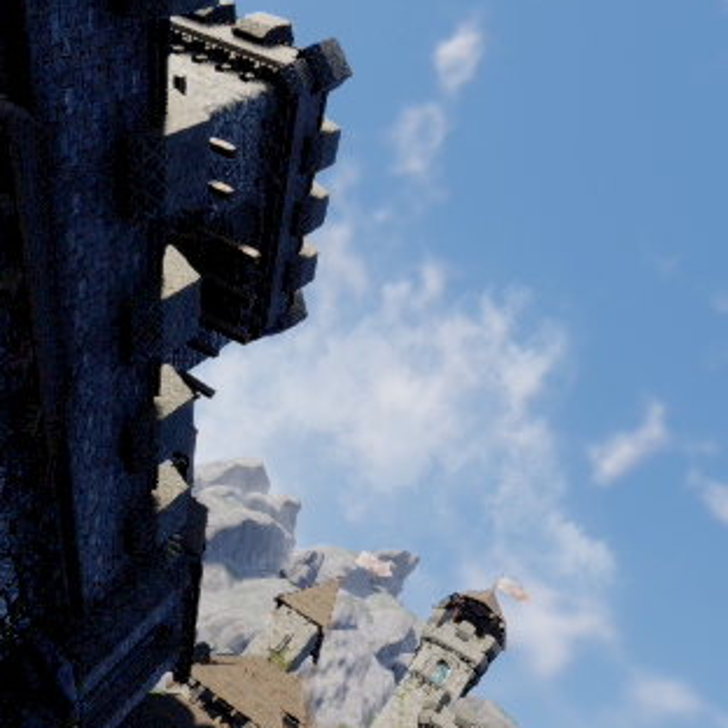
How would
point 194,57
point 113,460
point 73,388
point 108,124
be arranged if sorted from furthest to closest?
point 194,57 → point 113,460 → point 73,388 → point 108,124

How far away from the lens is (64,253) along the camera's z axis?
38.6ft

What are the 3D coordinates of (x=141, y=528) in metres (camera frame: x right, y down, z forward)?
(-5.42, 4.00, 17.17)

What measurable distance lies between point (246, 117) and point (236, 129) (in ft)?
1.75

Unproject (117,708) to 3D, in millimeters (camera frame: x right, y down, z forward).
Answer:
(-7945, 11104, 21992)

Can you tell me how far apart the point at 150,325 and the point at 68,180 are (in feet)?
11.1

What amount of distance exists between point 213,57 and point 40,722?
22028mm

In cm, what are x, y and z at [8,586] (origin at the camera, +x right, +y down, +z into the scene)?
(-756, 472, 1458)

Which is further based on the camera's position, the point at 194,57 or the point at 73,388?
the point at 194,57

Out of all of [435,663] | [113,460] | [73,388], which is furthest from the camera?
[435,663]

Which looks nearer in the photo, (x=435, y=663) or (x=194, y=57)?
(x=194, y=57)

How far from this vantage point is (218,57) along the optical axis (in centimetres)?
2711

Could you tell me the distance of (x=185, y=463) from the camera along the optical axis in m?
24.5

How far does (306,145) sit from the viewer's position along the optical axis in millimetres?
28442

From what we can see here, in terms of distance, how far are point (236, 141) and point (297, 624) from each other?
33.6m

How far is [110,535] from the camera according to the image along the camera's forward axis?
658 inches

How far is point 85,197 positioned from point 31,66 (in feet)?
7.28

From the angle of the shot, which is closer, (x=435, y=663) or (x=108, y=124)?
(x=108, y=124)

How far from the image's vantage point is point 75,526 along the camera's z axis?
15.1m

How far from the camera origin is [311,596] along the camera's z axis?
5054 cm

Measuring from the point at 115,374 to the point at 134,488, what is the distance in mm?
3719

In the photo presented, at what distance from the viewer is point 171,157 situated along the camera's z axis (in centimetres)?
1239

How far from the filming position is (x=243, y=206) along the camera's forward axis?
2784cm
